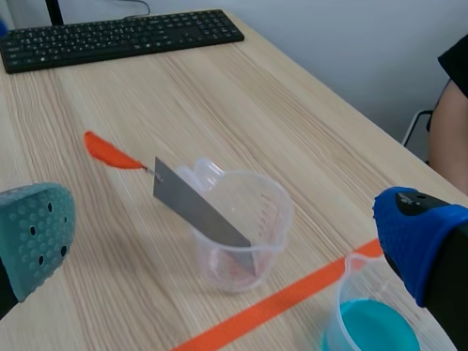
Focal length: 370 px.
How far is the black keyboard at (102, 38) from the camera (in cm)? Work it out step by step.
True span ≈ 40.7 cm
Opposite edges: (1, 53), (231, 21)
Span in pixels = √((231 - 1)² + (53 - 21)²) = 232 px
Distance = focal length × true span / span in pixels = 370 × 40.7 / 232 = 64.9 cm
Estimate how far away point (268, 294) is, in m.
0.359
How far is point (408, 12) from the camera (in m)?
0.764
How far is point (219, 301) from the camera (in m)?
0.348
